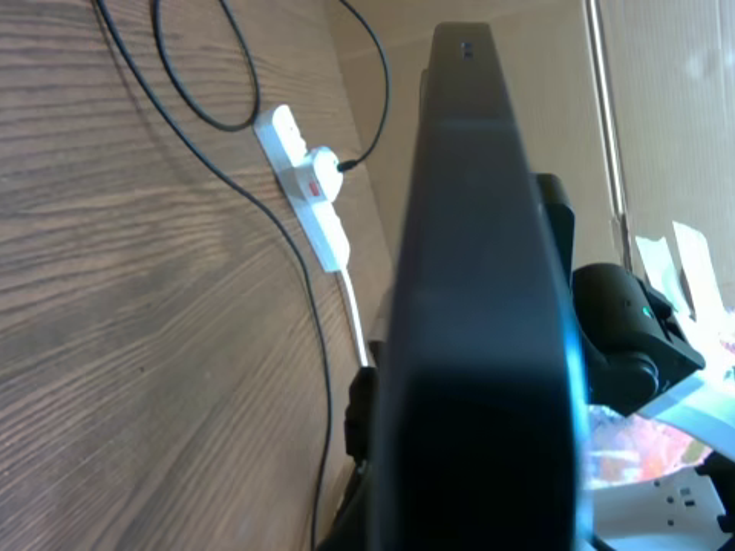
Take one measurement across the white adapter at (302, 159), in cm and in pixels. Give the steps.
Real size ~ 19.4 cm
Edge pixels: (277, 108), (349, 252)
Size in the image = sqrt((349 - 277)**2 + (252 - 108)**2) = 161 px
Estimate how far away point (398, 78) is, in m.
0.877
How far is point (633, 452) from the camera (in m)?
0.959
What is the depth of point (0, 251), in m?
0.237
